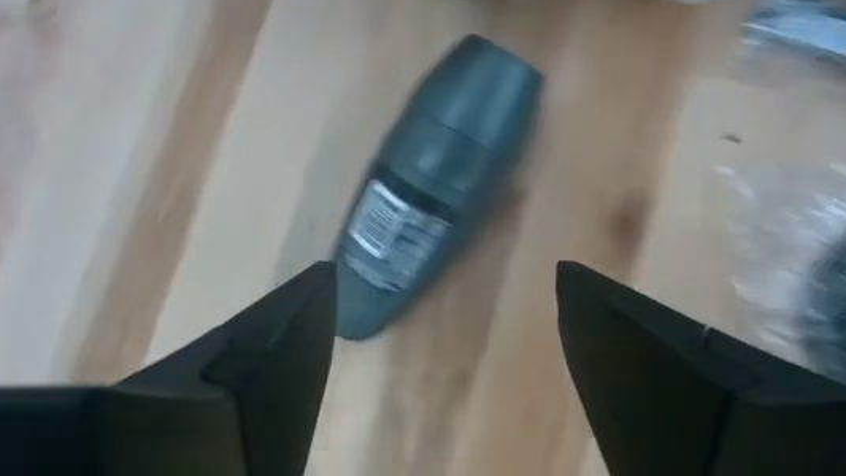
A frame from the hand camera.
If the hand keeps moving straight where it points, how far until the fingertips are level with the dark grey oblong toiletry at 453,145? 6.7cm
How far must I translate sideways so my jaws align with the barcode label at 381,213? left 1.9cm
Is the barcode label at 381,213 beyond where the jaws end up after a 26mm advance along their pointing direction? yes
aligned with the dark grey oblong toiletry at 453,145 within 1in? yes
